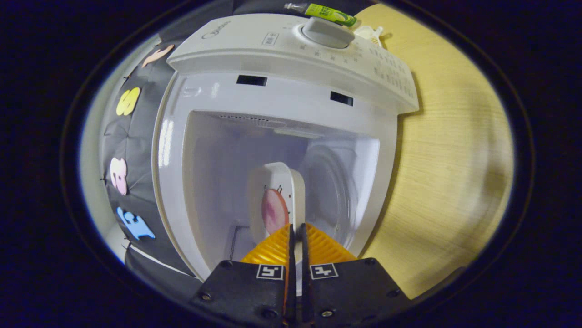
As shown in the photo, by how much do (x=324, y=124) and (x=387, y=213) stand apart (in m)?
0.165

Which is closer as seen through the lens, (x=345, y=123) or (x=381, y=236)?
(x=345, y=123)

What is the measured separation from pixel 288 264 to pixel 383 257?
0.177 meters

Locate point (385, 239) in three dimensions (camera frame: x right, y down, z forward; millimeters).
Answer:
(136, 119, 156)

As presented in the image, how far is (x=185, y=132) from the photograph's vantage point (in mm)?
93

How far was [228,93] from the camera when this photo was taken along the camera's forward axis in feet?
0.314

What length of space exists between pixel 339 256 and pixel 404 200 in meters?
0.130

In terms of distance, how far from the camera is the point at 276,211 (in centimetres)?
17.4

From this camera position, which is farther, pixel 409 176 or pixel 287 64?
pixel 409 176

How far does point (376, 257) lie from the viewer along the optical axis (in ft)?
0.518

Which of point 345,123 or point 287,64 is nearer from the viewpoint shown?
point 287,64

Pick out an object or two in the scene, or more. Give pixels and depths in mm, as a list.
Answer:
- white plate (277,191): 175 mm
- microwave (291,91): 109 mm

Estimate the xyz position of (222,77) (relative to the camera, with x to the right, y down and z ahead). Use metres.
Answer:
(-0.058, -0.085, 0.089)

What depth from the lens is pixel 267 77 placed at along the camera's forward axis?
100 mm

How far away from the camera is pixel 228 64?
0.253 ft

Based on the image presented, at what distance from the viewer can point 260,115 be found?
0.110 meters

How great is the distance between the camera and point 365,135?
0.143m
